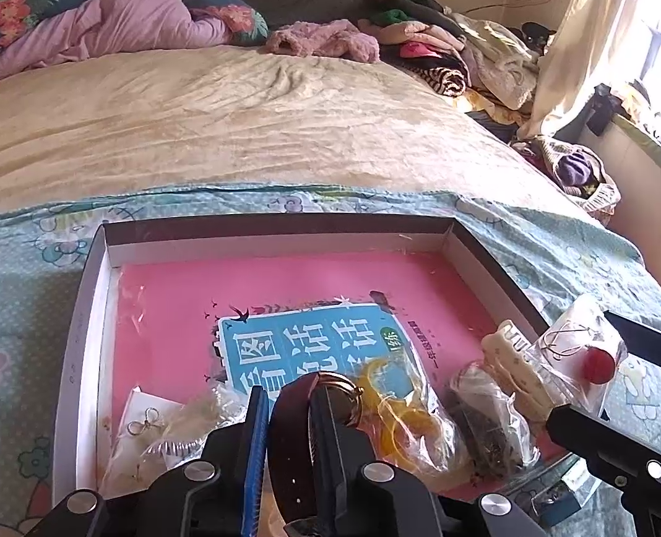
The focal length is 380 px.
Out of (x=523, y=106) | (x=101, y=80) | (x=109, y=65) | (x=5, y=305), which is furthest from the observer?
(x=523, y=106)

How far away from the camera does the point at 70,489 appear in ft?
0.349

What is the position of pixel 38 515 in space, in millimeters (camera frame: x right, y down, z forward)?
(-137, 115, 112)

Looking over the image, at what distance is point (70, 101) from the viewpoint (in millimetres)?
563

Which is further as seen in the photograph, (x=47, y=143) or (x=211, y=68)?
(x=211, y=68)

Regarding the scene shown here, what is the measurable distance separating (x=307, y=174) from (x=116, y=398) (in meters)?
0.323

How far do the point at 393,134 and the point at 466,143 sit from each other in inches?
7.65

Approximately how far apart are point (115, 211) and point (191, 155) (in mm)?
147

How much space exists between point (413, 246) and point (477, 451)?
0.644 ft

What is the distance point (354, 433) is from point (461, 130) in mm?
844

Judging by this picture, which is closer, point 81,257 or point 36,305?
point 36,305

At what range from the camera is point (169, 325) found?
22.1cm

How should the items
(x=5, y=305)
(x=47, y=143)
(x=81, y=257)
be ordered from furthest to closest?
1. (x=47, y=143)
2. (x=81, y=257)
3. (x=5, y=305)

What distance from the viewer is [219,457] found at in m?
0.079

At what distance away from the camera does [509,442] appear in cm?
16.9

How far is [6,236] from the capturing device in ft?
0.809

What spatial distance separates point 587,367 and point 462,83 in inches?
64.16

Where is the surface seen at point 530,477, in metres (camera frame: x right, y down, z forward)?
(0.104, 0.100, 0.152)

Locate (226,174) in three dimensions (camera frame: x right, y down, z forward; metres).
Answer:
(-0.108, -0.102, 0.389)

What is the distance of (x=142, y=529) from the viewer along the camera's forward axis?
50 millimetres

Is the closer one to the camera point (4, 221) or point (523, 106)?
point (4, 221)

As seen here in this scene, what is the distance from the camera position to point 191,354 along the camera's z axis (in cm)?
20.9

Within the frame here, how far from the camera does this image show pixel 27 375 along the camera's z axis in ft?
0.525
